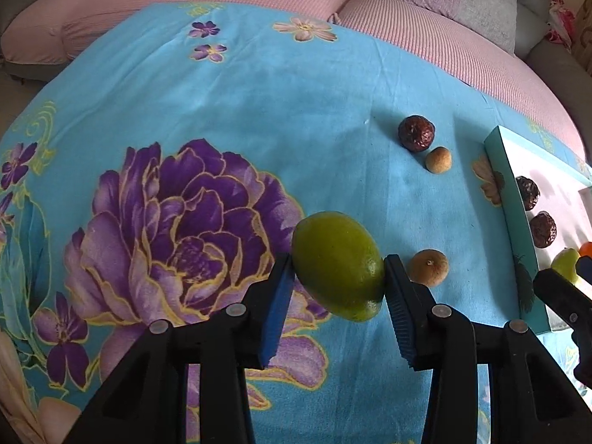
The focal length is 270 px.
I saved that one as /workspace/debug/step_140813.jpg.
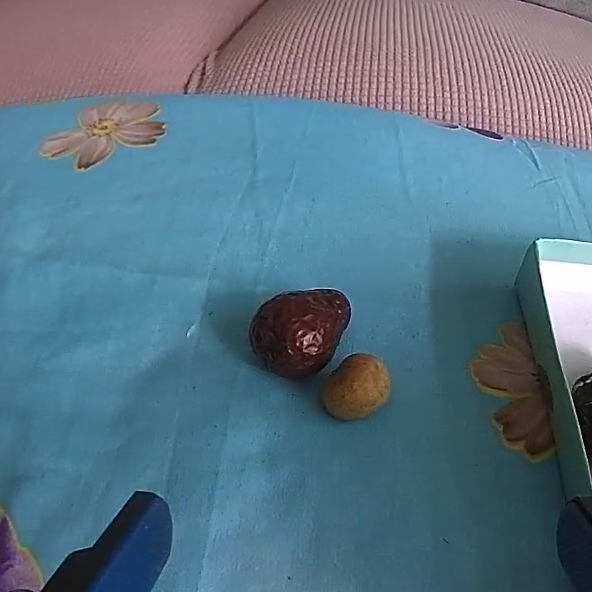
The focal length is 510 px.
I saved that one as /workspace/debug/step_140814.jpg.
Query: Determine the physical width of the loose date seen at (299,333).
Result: 0.033 metres.
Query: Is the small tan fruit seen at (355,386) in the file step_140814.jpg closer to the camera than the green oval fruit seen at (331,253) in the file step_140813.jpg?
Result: No.
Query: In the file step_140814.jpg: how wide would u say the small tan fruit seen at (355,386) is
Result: 0.027 metres.
